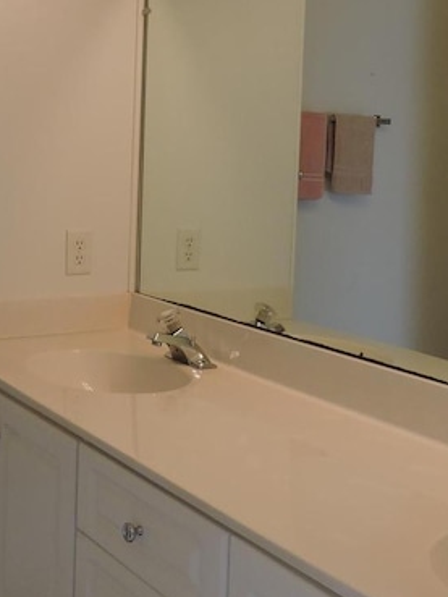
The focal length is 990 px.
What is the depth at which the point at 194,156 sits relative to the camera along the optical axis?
2.33 m

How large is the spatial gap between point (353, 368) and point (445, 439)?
235 millimetres

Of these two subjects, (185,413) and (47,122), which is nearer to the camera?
(185,413)

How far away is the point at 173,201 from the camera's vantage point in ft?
7.90

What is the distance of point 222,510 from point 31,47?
1334mm

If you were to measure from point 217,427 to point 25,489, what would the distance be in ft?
1.35

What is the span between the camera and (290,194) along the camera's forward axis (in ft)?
6.76

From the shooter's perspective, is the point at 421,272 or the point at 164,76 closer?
the point at 421,272

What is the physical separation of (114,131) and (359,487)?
1251mm

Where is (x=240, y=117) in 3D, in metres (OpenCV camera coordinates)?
(0.04, -0.41, 2.20)

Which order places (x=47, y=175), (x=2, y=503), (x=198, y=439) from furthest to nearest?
(x=47, y=175) > (x=2, y=503) > (x=198, y=439)

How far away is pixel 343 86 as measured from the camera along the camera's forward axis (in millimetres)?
1911

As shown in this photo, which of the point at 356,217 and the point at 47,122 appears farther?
the point at 47,122

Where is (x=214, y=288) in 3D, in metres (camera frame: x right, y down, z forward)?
(-0.02, -0.02, 2.28)

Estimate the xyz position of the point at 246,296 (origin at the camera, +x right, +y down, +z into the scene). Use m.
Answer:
(0.05, -0.01, 2.17)

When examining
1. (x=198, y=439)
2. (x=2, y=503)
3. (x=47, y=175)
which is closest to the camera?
(x=198, y=439)

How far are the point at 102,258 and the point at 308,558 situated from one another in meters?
1.38

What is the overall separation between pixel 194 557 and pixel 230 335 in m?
0.83

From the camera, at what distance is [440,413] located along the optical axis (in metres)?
1.72

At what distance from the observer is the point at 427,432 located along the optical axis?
174 centimetres

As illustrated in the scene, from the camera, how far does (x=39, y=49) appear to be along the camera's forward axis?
2.27 metres

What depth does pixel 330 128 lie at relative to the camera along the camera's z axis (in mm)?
1943

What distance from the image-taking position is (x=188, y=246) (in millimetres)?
2367
